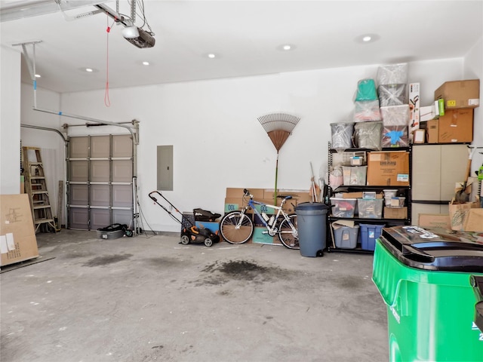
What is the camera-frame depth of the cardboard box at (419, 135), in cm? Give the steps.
Edge pixels: (419, 128), (419, 143)
Physical size across the line of sight ≈ 22.0 cm
Size in the image = 143 - 128 = 15 px
Focal length ≈ 290 px
Distance = focal length · physical size / size in the image = 290 · 22.0 / 15 = 425.3 cm
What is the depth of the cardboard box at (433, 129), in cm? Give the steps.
Edge pixels: (432, 119), (432, 143)
Physical size across the line of sight ≈ 35.2 cm
Size in the image = 143 - 119 = 24 px
Distance = focal length · physical size / size in the image = 290 · 35.2 / 24 = 425.3 cm
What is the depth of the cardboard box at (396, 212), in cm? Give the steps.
Edge pixels: (383, 212), (407, 212)
Physical size across the line of sight ≈ 36.4 cm
Size in the image = 407 - 383 = 24 px
Distance = focal length · physical size / size in the image = 290 · 36.4 / 24 = 439.8 cm
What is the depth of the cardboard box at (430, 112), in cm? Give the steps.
Edge pixels: (419, 112), (438, 112)
Physical size across the line of sight ≈ 28.1 cm
Size in the image = 438 - 419 = 19 px
Distance = focal length · physical size / size in the image = 290 · 28.1 / 19 = 428.9 cm
